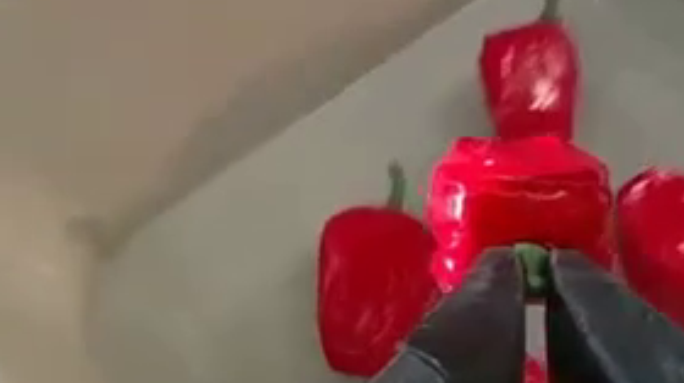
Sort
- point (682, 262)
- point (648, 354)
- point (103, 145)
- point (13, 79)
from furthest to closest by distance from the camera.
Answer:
1. point (103, 145)
2. point (13, 79)
3. point (682, 262)
4. point (648, 354)

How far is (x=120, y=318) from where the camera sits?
198mm

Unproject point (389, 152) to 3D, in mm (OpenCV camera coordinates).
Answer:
(13, -10, 201)

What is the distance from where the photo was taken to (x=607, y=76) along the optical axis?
7.75 inches

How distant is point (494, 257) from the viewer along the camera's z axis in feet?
0.326

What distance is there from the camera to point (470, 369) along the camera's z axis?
0.069 m

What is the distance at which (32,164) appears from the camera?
0.592 ft

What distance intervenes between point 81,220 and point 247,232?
38mm

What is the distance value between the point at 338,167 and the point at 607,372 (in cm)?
13.6

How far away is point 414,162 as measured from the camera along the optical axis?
0.198 meters

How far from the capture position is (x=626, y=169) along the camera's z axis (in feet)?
0.602

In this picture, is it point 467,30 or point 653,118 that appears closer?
point 653,118

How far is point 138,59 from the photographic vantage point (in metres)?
0.174

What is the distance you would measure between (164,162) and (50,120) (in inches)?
1.22

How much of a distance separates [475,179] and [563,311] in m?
0.054

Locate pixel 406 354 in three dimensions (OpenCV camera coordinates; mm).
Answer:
(6, 15, 74)

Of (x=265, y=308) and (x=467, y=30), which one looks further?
(x=467, y=30)

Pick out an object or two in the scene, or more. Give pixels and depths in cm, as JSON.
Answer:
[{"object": "red peppers", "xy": [521, 206], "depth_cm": 13.2}]
